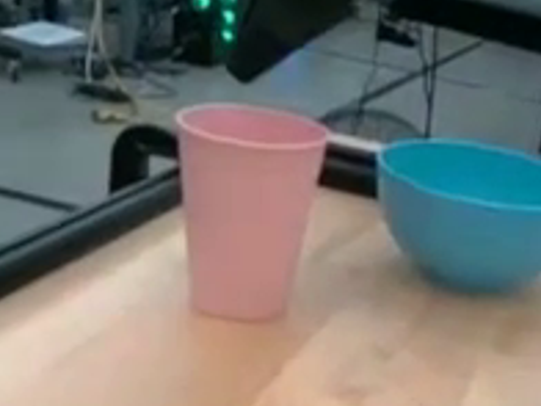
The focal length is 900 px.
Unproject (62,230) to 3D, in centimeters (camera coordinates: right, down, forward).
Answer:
(-12.3, 1.9, 60.2)

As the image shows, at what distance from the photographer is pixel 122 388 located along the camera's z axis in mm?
459

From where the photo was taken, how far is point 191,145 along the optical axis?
0.51 metres

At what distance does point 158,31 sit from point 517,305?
4.53 metres

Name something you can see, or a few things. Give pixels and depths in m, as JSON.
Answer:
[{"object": "cup", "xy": [249, 208], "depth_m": 0.506}]

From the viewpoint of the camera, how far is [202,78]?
487.6cm

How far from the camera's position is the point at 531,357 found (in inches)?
20.55

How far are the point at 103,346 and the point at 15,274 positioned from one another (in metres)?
0.09

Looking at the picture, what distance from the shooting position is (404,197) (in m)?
0.59

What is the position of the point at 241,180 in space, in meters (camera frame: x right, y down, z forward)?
(-0.013, -0.011, 0.499)

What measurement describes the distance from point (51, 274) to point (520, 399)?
28.7cm

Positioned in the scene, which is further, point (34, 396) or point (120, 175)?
point (120, 175)

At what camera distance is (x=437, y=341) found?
53.4 cm

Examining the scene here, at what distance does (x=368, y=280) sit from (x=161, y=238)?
144 mm

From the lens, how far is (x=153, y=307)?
54.5 cm

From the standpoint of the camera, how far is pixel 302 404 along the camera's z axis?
45.4cm

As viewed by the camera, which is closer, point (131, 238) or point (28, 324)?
point (28, 324)
